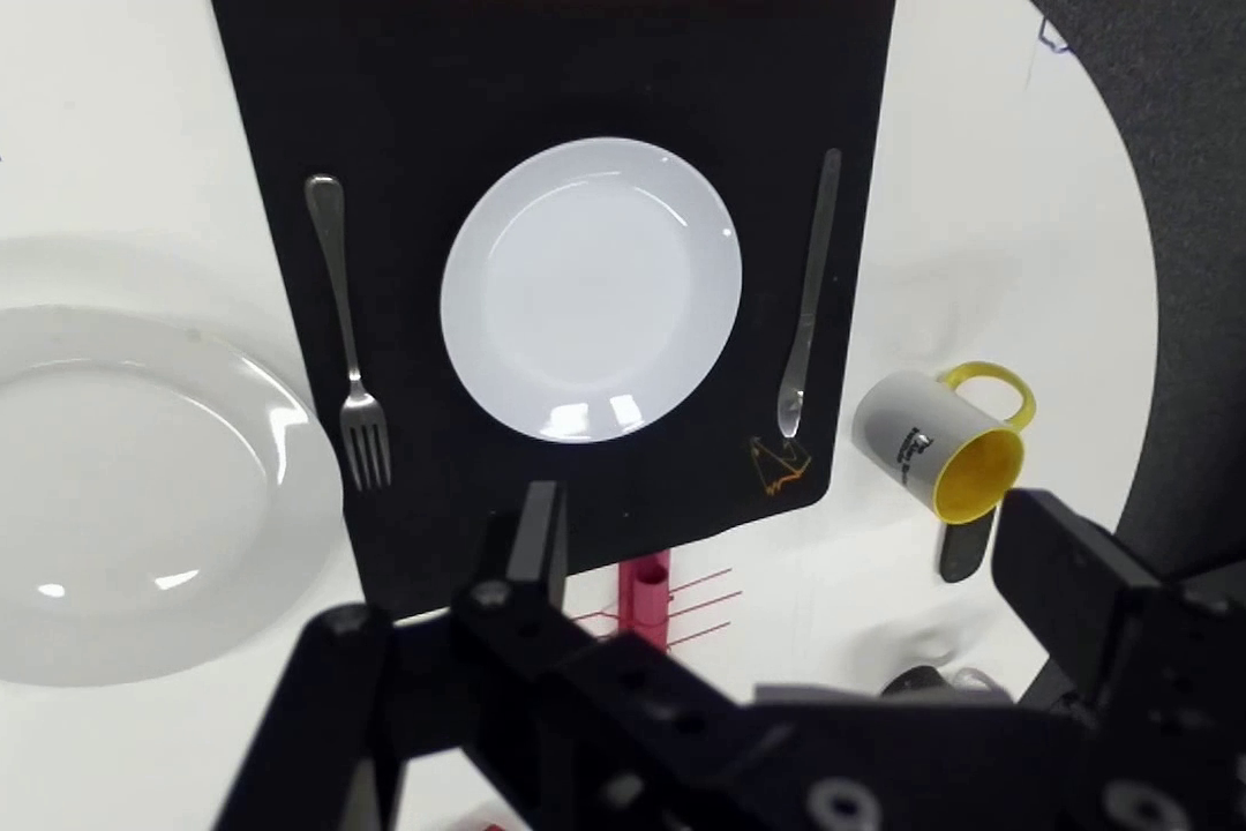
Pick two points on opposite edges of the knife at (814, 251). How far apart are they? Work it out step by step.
Real span ≈ 21.1 cm
Opposite edges: (784, 436), (832, 148)
Span in pixels = √((832 − 784)² + (436 − 148)²) = 292 px
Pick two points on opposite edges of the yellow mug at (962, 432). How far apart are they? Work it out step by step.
Real span ≈ 11.7 cm
Opposite edges: (895, 374), (1016, 479)
Span in pixels = √((1016 − 895)² + (479 − 374)²) = 160 px
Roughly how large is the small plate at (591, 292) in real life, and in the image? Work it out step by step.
Real span ≈ 19.1 cm
Opposite edges: (591, 139), (591, 441)
Span in pixels = 441 − 139 = 302 px
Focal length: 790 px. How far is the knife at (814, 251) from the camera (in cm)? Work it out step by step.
Distance from the camera = focal length × real span ÷ span in pixels = 790 × 21.1 ÷ 292 = 57.1 cm
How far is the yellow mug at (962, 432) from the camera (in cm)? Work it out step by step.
Distance from the camera = focal length × real span ÷ span in pixels = 790 × 11.7 ÷ 160 = 57.8 cm
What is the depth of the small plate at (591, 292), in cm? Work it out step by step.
Distance from the camera = focal length × real span ÷ span in pixels = 790 × 19.1 ÷ 302 = 50.0 cm
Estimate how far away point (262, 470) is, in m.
0.456
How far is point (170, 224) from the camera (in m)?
0.388
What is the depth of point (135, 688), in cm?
50.2
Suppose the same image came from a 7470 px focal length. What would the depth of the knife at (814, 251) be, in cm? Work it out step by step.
Distance from the camera = focal length × real span ÷ span in pixels = 7470 × 21.1 ÷ 292 = 539.8 cm
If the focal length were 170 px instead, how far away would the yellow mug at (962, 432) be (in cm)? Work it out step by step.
Distance from the camera = focal length × real span ÷ span in pixels = 170 × 11.7 ÷ 160 = 12.4 cm
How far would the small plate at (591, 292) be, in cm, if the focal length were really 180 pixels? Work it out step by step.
Distance from the camera = focal length × real span ÷ span in pixels = 180 × 19.1 ÷ 302 = 11.4 cm
